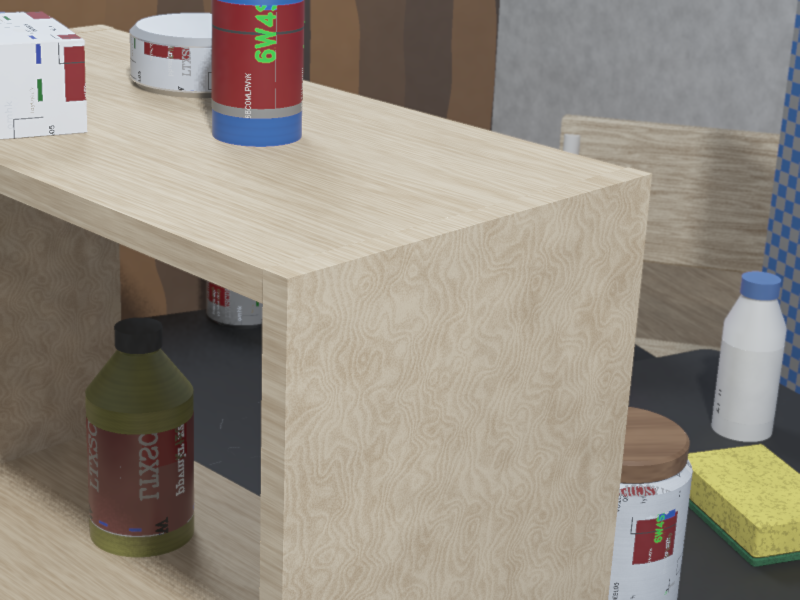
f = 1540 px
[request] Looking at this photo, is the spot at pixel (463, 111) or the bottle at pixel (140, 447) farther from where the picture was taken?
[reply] I'd go with the spot at pixel (463, 111).
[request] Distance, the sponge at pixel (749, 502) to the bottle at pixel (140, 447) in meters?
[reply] I get 0.416 m.
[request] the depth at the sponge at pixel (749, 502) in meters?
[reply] Approximately 1.058 m.
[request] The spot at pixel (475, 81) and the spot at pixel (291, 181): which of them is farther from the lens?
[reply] That would be the spot at pixel (475, 81).
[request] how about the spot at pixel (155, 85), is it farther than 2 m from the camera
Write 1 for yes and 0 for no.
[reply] 0
